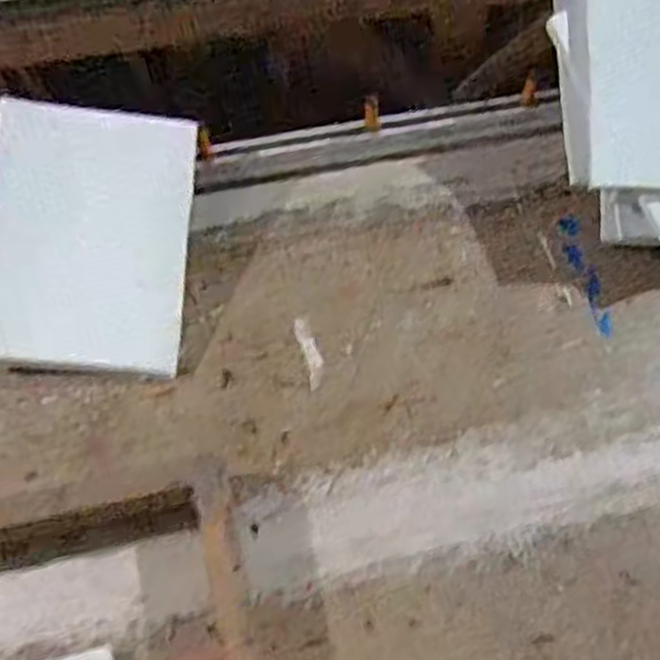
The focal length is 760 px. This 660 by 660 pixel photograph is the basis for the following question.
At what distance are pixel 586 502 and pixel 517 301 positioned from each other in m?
0.233

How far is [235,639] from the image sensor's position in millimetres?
582

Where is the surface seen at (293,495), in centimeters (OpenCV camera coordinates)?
(-3.4, 15.5, 70.2)

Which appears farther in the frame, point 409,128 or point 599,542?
point 409,128

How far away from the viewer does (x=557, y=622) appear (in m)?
0.617

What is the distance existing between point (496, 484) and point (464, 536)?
6.1cm

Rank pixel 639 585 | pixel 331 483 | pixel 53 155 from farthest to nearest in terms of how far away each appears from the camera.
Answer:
pixel 53 155 > pixel 331 483 > pixel 639 585

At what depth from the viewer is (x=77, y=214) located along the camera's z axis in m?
0.806

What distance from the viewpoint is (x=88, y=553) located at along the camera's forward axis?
664 mm

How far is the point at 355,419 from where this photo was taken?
74.2 cm

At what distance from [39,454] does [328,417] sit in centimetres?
27.2

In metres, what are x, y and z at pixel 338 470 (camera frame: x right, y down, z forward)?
(0.008, 0.134, 0.714)

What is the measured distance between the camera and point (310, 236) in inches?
33.78

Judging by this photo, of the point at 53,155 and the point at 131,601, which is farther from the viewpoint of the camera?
the point at 53,155

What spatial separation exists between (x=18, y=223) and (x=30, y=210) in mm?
17

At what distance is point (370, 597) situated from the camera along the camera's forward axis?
0.641m

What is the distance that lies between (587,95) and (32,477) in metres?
0.662

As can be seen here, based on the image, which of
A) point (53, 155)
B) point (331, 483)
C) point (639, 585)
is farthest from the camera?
point (53, 155)

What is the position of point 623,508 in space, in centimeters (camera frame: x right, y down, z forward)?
(27.5, 16.6, 67.4)

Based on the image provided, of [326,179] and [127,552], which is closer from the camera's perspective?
[127,552]

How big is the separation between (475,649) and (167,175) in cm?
54.8

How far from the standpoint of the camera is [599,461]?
0.704 m

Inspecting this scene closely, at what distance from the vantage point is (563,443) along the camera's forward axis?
715 millimetres
